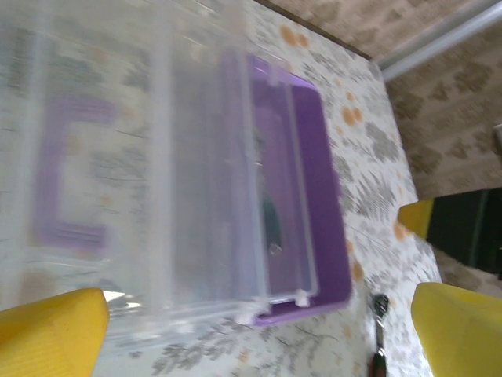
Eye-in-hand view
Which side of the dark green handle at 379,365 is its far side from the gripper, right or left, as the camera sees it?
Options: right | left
right
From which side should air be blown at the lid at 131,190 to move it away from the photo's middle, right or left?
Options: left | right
right
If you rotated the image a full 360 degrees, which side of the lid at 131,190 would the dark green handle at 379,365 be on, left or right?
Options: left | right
right
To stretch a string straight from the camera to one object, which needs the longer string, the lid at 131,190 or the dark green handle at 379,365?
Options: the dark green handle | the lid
the dark green handle
